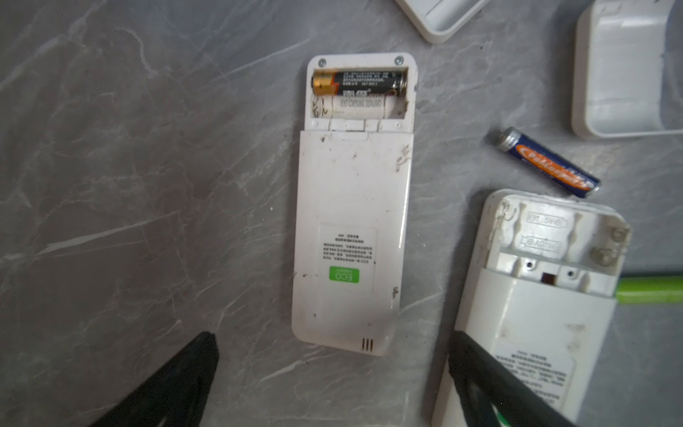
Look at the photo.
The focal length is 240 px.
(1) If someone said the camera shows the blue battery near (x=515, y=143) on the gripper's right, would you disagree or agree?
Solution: agree
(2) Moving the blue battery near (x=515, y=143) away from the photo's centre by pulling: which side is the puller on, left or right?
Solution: right
